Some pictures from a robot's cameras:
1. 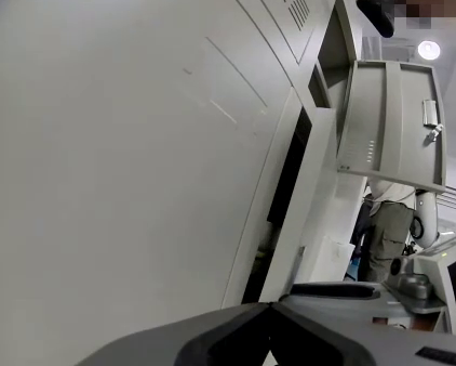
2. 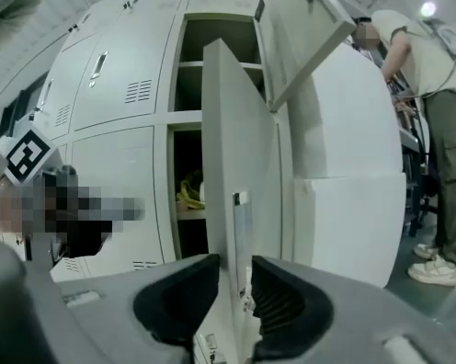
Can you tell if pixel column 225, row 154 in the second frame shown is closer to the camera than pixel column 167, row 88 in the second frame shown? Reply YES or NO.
YES

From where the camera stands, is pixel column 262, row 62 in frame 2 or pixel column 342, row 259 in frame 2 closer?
Pixel column 342, row 259 in frame 2 is closest.

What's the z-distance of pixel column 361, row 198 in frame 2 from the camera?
Somewhere near 10.4 in.

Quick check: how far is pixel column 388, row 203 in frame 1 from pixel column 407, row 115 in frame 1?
Estimated: 30.9 in.

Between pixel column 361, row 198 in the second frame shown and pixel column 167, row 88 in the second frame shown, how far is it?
I get 22.0 in.

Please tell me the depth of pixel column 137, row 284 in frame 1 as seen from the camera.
Roughly 2.9 in.

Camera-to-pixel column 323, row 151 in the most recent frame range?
10.9 in or so.

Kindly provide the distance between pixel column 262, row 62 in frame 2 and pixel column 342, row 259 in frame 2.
Close to 23.0 in.

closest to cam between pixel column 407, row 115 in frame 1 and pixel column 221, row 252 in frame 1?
Pixel column 221, row 252 in frame 1 is closer to the camera.

